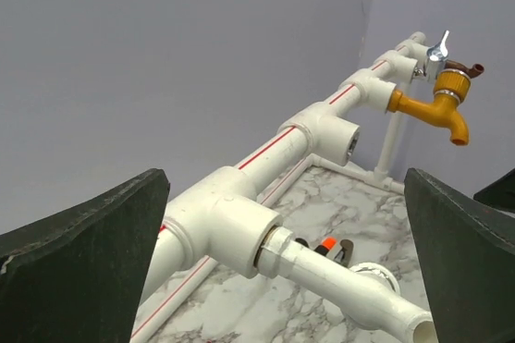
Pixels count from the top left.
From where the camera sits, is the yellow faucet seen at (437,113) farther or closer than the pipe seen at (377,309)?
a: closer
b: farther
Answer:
b: farther
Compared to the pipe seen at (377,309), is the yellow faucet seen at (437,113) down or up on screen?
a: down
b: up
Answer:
b: up
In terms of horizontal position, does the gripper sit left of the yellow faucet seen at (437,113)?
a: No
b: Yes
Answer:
b: Yes
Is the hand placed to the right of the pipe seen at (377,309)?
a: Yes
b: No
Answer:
b: No
